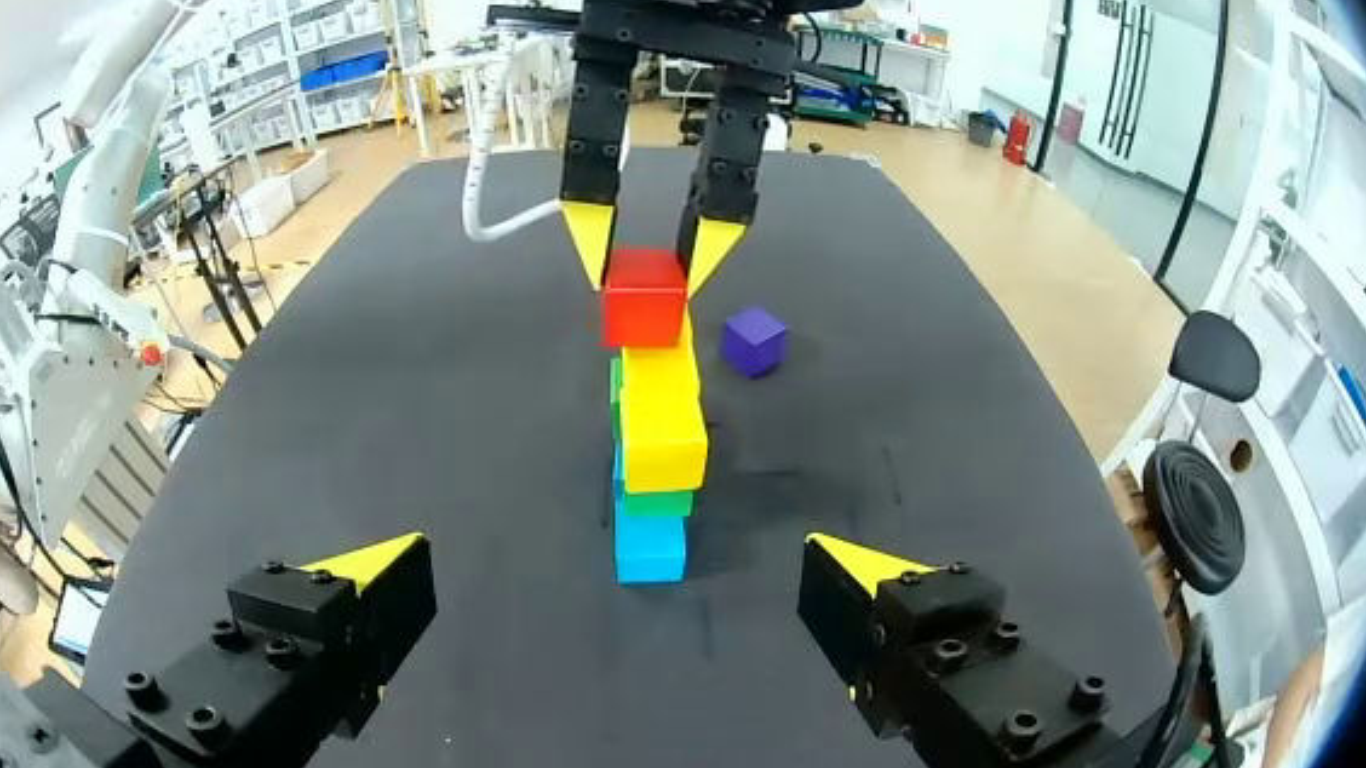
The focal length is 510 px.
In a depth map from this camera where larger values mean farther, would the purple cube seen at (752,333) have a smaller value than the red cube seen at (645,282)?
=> no
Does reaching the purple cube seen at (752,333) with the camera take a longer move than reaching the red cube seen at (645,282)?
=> yes
